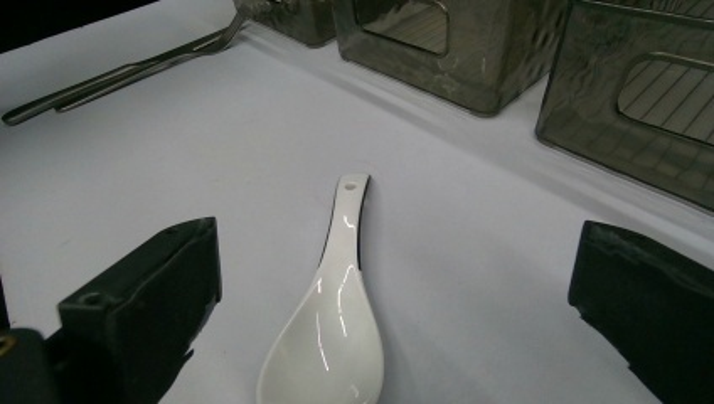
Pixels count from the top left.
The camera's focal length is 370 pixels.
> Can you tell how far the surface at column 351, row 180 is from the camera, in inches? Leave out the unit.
7.7
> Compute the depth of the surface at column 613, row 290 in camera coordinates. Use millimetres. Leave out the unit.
76
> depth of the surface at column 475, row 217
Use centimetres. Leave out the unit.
17.8
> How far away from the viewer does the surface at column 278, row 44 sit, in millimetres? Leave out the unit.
345
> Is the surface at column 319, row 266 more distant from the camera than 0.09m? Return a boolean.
True
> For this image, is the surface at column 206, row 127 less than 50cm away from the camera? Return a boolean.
True
